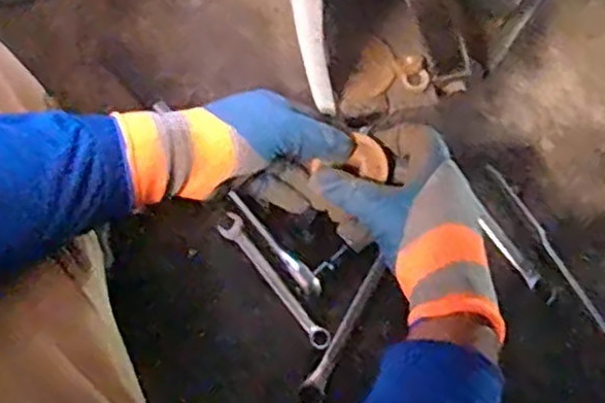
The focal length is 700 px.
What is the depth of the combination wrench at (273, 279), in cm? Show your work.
Opposite edges: (223, 217), (327, 345)
Physical size across the view: about 19.8 cm
Size in pixels = sqrt((327 - 223)^2 + (345 - 217)^2) = 165 px
Distance = focal length * physical size / size in pixels = 700 * 19.8 / 165 = 84.0 cm
